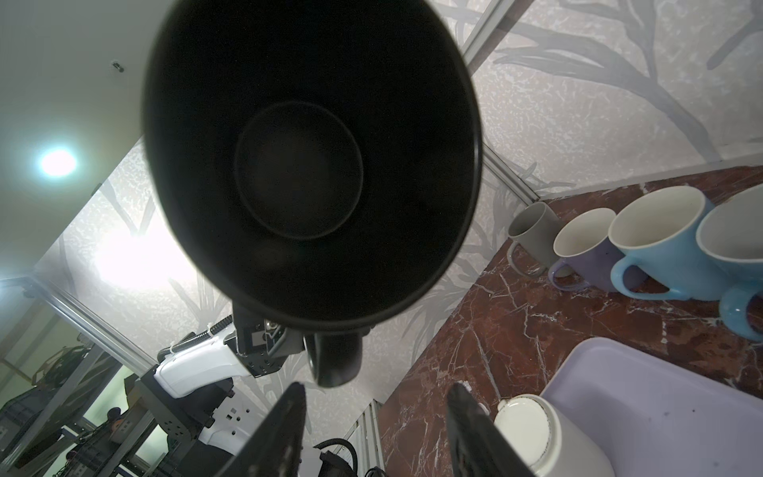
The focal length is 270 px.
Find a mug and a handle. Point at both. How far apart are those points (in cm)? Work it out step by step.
Mug: pixel (653, 229), depth: about 31.4 cm
Handle: pixel (626, 262), depth: about 29.9 cm
Offset in the image plane: about 5.8 cm
Depth offset = 31.4 - 29.9 = 1.5 cm
Straight-line distance = sqrt(offset in the image plane^2 + depth offset^2) = sqrt(5.8^2 + 1.5^2) = 6.0 cm
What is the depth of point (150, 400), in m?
0.37
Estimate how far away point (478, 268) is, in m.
0.81
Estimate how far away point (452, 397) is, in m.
0.08
